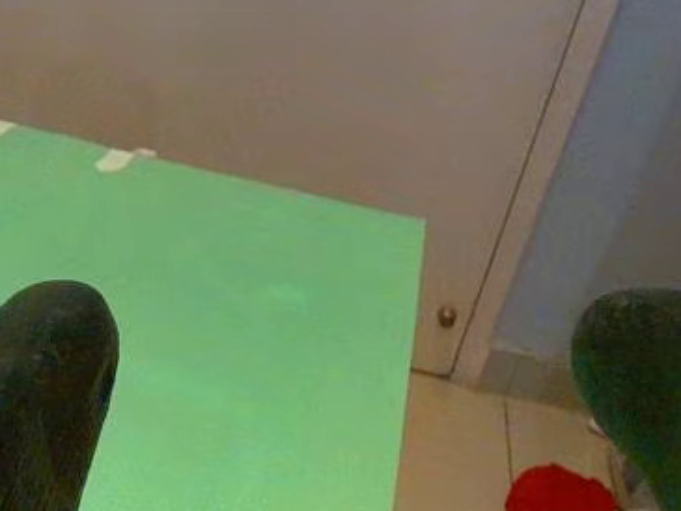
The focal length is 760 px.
The range from the camera to the spot at pixel <66, 248> is 18.2 inches.
Between the spot at pixel <495, 422> and the spot at pixel <364, 482>, the greater distance from the camera belongs to the spot at pixel <495, 422>.
Of the spot at pixel <512, 291> and the spot at pixel <562, 45>, the one farther from the camera is the spot at pixel <512, 291>.
The range from the camera to the spot at pixel <512, 217> is 40.4 inches.
The actual distance between the spot at pixel <512, 291> and the spot at pixel <66, 248> is close to 29.7 inches.
From the viewpoint of this photo, the spot at pixel <555, 267> is 41.7 inches away.
